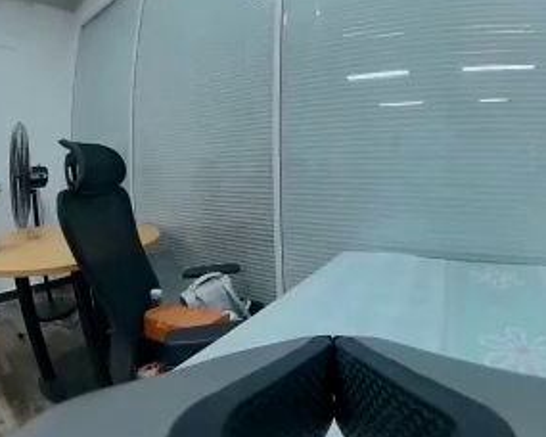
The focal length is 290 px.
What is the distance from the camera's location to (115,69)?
6.232ft

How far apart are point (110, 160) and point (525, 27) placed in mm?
1502

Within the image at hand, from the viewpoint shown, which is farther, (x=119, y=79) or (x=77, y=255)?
(x=119, y=79)

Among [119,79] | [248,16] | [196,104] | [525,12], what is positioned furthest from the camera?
[119,79]

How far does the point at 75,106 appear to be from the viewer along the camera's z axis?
93.84 inches

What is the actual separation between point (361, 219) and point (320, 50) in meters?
0.673

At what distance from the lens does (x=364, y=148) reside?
0.965m

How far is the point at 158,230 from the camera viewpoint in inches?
63.24

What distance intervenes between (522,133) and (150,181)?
1.844m

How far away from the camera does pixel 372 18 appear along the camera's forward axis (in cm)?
86.9

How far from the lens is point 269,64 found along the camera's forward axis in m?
1.145

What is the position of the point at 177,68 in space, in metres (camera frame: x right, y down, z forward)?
(-0.555, -0.810, 1.491)

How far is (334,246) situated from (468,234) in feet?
1.611

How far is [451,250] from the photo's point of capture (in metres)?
0.842

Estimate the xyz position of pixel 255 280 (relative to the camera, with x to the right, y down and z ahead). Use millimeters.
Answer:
(-83, 286, 1349)

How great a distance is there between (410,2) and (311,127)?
23.55 inches

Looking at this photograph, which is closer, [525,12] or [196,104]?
[525,12]

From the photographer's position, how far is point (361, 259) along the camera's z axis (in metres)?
0.933

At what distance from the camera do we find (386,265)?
0.857m

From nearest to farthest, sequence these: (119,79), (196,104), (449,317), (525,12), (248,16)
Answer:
(449,317), (525,12), (248,16), (196,104), (119,79)

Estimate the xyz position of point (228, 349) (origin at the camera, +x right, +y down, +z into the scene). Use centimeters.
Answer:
(-8.0, 22.2, 48.5)

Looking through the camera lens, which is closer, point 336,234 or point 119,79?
point 336,234

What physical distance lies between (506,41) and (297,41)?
78.7cm
